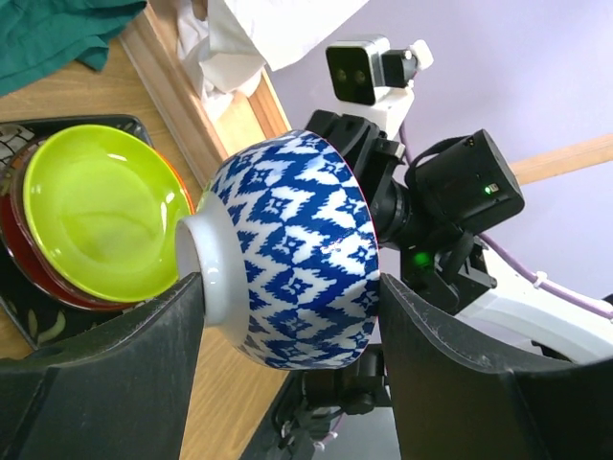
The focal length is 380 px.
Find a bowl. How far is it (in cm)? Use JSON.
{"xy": [280, 239], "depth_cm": 12.9}
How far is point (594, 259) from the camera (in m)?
0.678
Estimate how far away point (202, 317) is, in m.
0.138
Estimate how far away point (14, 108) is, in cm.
31.1
